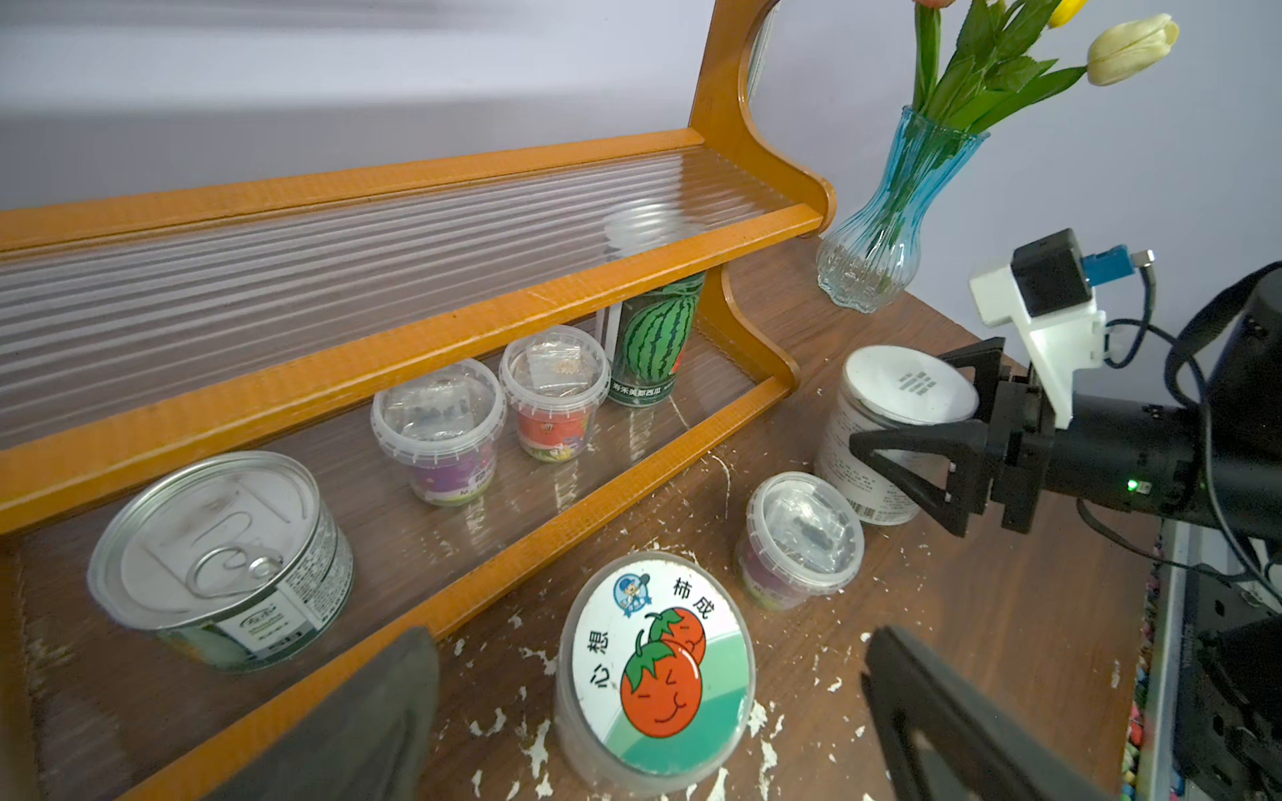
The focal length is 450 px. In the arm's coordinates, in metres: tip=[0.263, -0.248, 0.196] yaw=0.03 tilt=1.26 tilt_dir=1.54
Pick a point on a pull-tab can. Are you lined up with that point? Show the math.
Pull-tab can: pixel (216, 548)
Spot straight below the gripper: (599, 747)
Gap right in the picture ≈ -0.164 m
Gap up in the picture ≈ 0.060 m
Picture right, in the arm's axes = (cos(yaw), sin(yaw)) = (cos(0.03), sin(0.03)) = (1.000, 0.030)
Picture up, in the arm's axes = (-sin(yaw), cos(yaw)) = (-0.030, 1.000)
Move = gap right * picture right + gap up * picture up = -0.164 * (1.000, 0.030) + 0.060 * (-0.030, 1.000) = (-0.166, 0.055) m
Target = tip + move = (0.263, -0.248) + (-0.166, 0.055) = (0.097, -0.193) m
Distance to move = sqrt((-0.166)^2 + 0.055^2) = 0.175 m
Lined up (within 0.02 m)? 0.175 >= 0.02, so no
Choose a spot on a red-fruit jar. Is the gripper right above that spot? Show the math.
Red-fruit jar: pixel (660, 683)
Spot straight below the gripper: (599, 747)
Gap right in the picture ≈ 0.024 m
Gap up in the picture ≈ 0.020 m
Picture right, in the arm's axes = (cos(yaw), sin(yaw)) = (cos(0.03), sin(0.03)) = (1.000, 0.030)
Picture up, in the arm's axes = (-sin(yaw), cos(yaw)) = (-0.030, 1.000)
Move = gap right * picture right + gap up * picture up = 0.024 * (1.000, 0.030) + 0.020 * (-0.030, 1.000) = (0.023, 0.021) m
Target = tip + move = (0.263, -0.248) + (0.023, 0.021) = (0.286, -0.227) m
Distance to move = sqrt(0.023^2 + 0.021^2) = 0.031 m
Lined up (within 0.02 m)? 0.031 >= 0.02, so no
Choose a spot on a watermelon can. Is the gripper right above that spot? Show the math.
Watermelon can: pixel (655, 339)
Spot straight below the gripper: (599, 747)
Gap right in the picture ≈ 0.024 m
Gap up in the picture ≈ 0.217 m
Picture right, in the arm's axes = (cos(yaw), sin(yaw)) = (cos(0.03), sin(0.03)) = (1.000, 0.030)
Picture up, in the arm's axes = (-sin(yaw), cos(yaw)) = (-0.030, 1.000)
Move = gap right * picture right + gap up * picture up = 0.024 * (1.000, 0.030) + 0.217 * (-0.030, 1.000) = (0.017, 0.218) m
Target = tip + move = (0.263, -0.248) + (0.017, 0.218) = (0.280, -0.030) m
Distance to move = sqrt(0.017^2 + 0.218^2) = 0.219 m
Lined up (within 0.02 m)? 0.219 >= 0.02, so no
